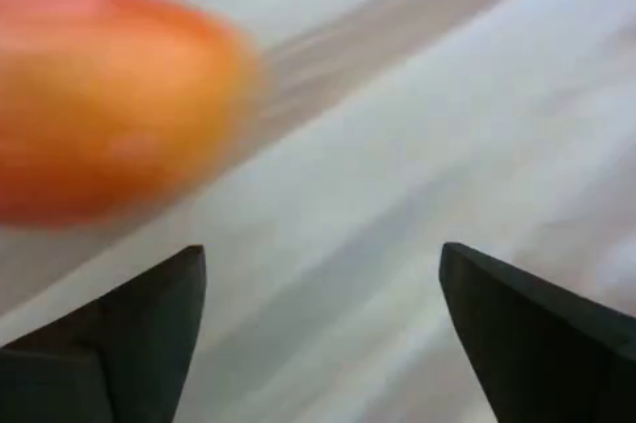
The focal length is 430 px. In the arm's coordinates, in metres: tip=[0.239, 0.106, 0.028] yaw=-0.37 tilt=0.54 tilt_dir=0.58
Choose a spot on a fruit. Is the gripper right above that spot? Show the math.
Fruit: at (56, 86)
Where the gripper would land: (273, 253)
Offset right in the image: about -0.069 m
Offset up in the image: about 0.049 m
Image right, in the arm's axes = (cos(yaw), sin(yaw)) = (cos(-0.37), sin(-0.37)) = (0.932, -0.362)
Image up, in the arm's axes = (-sin(yaw), cos(yaw)) = (0.362, 0.932)
Move = offset right * image right + offset up * image up = -0.069 * (0.932, -0.362) + 0.049 * (0.362, 0.932) = (-0.047, 0.071) m
New position = tip + move = (0.239, 0.106) + (-0.047, 0.071) = (0.192, 0.177) m
Distance to move = sqrt((-0.047)^2 + 0.071^2) = 0.085 m
Lined up (within 0.02 m)? 0.085 >= 0.02, so no
